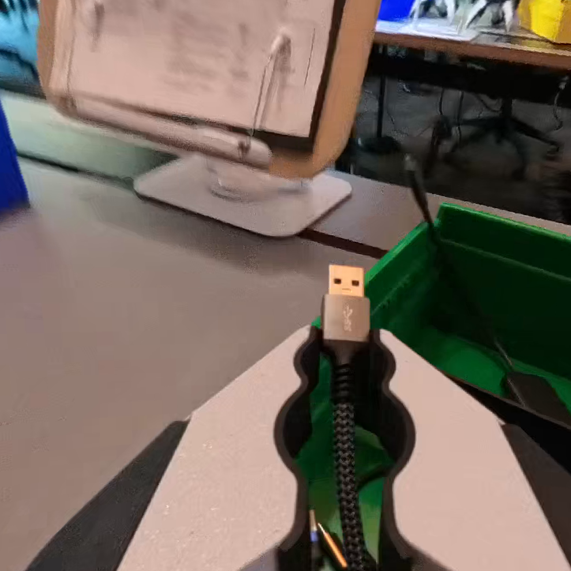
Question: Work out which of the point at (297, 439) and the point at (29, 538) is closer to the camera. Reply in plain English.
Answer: In the depth comparison of the point at (297, 439) and the point at (29, 538), the closer one is the point at (297, 439).

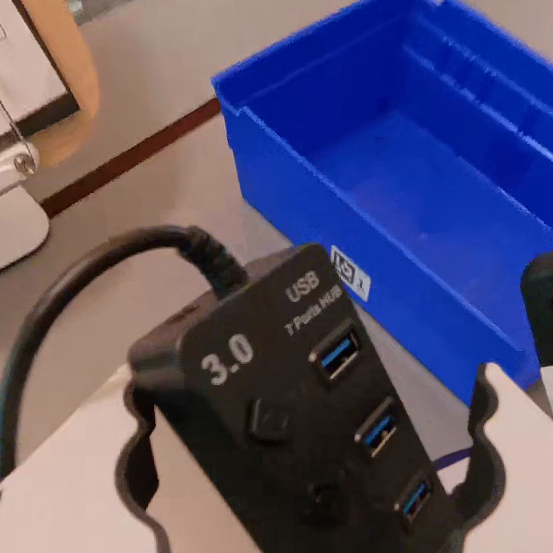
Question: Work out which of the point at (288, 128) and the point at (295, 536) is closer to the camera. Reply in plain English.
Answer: In the depth comparison of the point at (288, 128) and the point at (295, 536), the closer one is the point at (295, 536).

